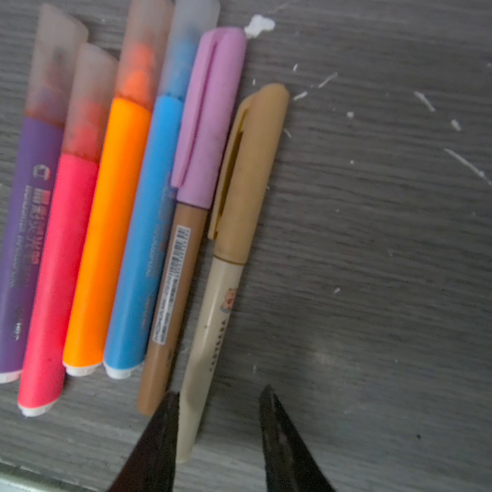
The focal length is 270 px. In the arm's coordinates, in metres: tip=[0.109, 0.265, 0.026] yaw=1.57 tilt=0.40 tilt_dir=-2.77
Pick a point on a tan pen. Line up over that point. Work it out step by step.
Tan pen: pixel (253, 140)
Spot straight below the gripper: (227, 374)
Error right in the picture ~ 0.011 m
Error up in the picture ~ 0.084 m
Picture right, in the arm's axes = (cos(yaw), sin(yaw)) = (cos(1.57), sin(1.57)) = (0.001, 1.000)
Picture up, in the arm's axes = (-sin(yaw), cos(yaw)) = (-1.000, 0.001)
Move = error right * picture right + error up * picture up = 0.011 * (0.001, 1.000) + 0.084 * (-1.000, 0.001) = (-0.084, 0.011) m
Target = tip + move = (0.109, 0.265) + (-0.084, 0.011) = (0.025, 0.276) m
Distance to move = sqrt((-0.084)**2 + 0.011**2) = 0.085 m
Lined up before the move (within 0.02 m)? 0.085 >= 0.02, so no
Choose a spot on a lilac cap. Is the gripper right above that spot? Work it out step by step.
Lilac cap: pixel (212, 87)
Spot straight below the gripper: (227, 374)
Error right in the picture ~ -0.003 m
Error up in the picture ~ 0.101 m
Picture right, in the arm's axes = (cos(yaw), sin(yaw)) = (cos(1.57), sin(1.57)) = (0.001, 1.000)
Picture up, in the arm's axes = (-sin(yaw), cos(yaw)) = (-1.000, 0.001)
Move = error right * picture right + error up * picture up = -0.003 * (0.001, 1.000) + 0.101 * (-1.000, 0.001) = (-0.101, -0.003) m
Target = tip + move = (0.109, 0.265) + (-0.101, -0.003) = (0.008, 0.262) m
Distance to move = sqrt((-0.101)**2 + (-0.003)**2) = 0.101 m
Lined up (within 0.02 m)? 0.101 >= 0.02, so no
